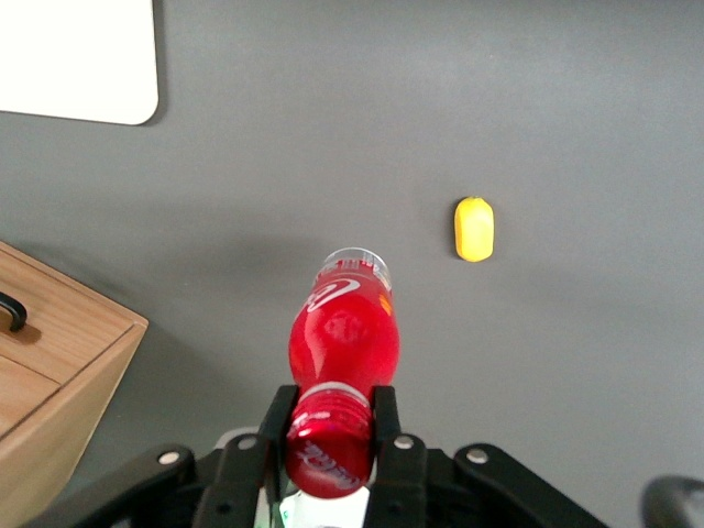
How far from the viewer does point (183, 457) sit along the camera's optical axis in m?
0.103

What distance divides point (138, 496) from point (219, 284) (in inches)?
20.47

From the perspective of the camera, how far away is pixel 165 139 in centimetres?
52.2

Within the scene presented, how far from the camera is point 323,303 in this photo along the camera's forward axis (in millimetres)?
190

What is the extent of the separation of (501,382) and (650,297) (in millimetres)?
239

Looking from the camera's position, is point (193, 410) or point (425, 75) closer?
point (425, 75)

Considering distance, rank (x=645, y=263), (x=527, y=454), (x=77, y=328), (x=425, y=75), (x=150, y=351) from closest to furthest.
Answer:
(x=425, y=75), (x=77, y=328), (x=645, y=263), (x=150, y=351), (x=527, y=454)

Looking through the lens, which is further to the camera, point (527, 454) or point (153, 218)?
point (527, 454)

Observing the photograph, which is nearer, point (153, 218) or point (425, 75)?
point (425, 75)

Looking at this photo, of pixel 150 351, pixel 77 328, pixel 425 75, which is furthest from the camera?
pixel 150 351

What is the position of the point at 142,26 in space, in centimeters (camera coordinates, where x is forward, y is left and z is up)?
(47.5, 24.3, 26.9)

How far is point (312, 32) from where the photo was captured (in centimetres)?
47.6

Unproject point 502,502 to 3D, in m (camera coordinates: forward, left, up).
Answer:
(0.089, -0.031, -0.050)

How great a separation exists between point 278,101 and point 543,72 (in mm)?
311

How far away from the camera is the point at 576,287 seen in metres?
0.581

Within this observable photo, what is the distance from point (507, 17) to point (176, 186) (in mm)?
443

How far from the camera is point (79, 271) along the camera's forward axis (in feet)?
1.933

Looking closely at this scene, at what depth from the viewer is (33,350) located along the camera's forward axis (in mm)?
465

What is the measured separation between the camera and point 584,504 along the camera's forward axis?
724 millimetres

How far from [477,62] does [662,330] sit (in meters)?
0.460

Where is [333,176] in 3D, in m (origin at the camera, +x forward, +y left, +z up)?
(0.534, 0.029, 0.111)

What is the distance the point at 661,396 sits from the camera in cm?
64.2

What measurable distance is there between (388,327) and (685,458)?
0.776 m
